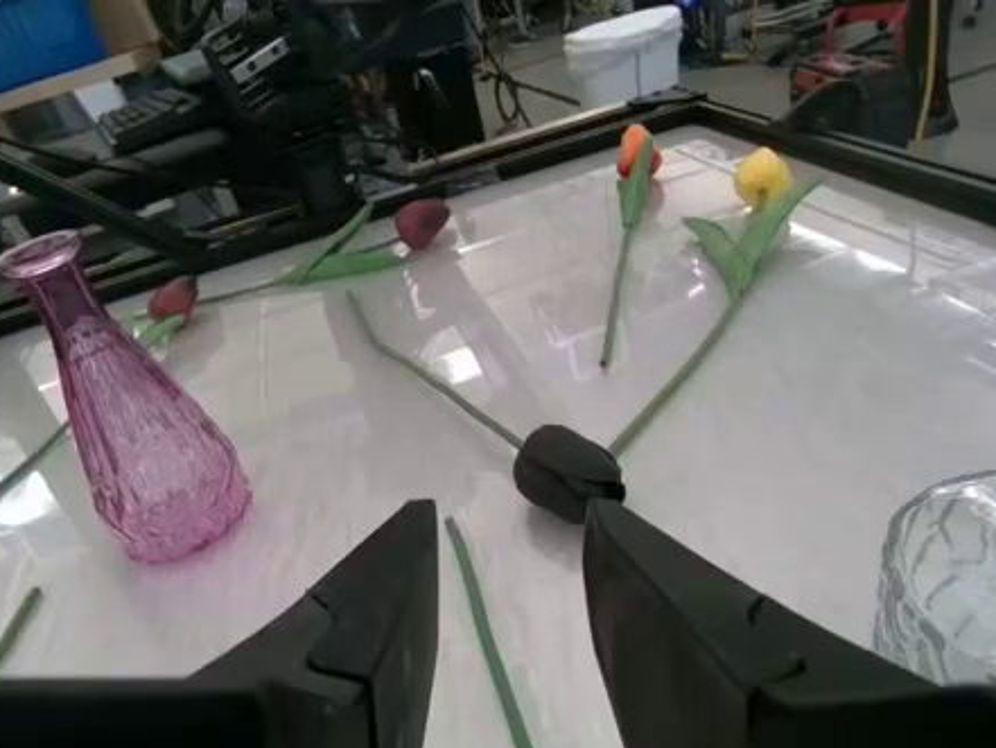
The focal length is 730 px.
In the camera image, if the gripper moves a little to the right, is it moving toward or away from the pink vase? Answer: away from
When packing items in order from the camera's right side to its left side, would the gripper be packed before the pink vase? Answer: yes
